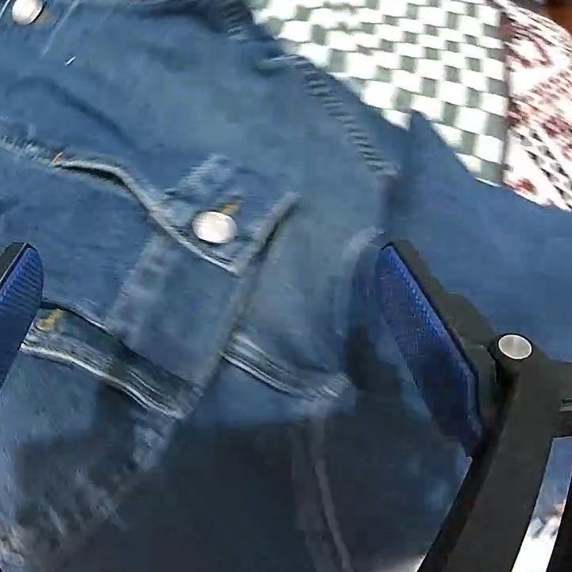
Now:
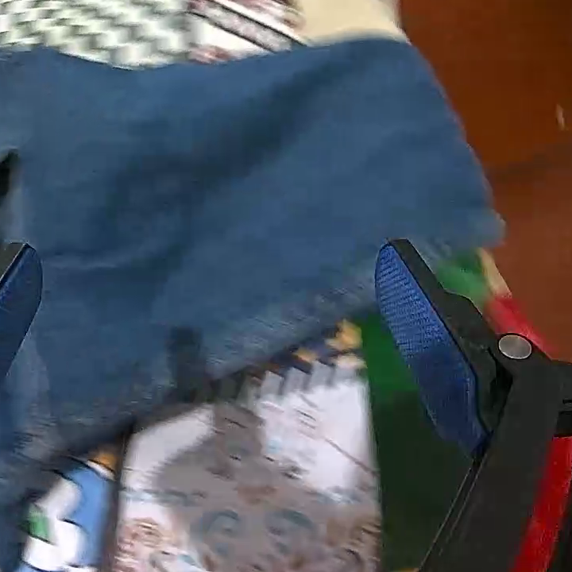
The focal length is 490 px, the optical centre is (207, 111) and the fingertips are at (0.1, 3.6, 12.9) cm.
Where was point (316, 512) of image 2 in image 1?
out of view
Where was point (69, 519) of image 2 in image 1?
out of view
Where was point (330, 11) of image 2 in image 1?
out of view
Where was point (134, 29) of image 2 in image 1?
[446, 110]
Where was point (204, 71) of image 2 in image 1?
[537, 214]
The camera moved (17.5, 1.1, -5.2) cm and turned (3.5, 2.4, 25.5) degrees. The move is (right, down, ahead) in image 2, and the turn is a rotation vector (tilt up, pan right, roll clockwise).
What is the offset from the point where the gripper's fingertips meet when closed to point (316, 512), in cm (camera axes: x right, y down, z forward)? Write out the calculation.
Match in image 1: out of view, so can't triangulate
Depth by eye ≈ 13.5 cm
Right of the camera ≈ 4.1 cm
Down from the camera ≈ 15.1 cm
Offset = (right, down, depth) - fingertips = (4.1, 15.1, 13.5) - (0.1, 3.6, 12.9) = (4.0, 11.5, 0.6) cm
Between the fingers? no
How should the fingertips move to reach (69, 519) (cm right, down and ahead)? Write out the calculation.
Match in image 1: out of view, so can't triangulate
Depth by eye ≈ 14.2 cm
Right of the camera ≈ -5.7 cm
Down from the camera ≈ 16.7 cm
Offset = (right, down, depth) - fingertips = (-5.7, 16.7, 14.2) - (0.1, 3.6, 12.9) = (-5.8, 13.1, 1.3) cm
Between the fingers? no
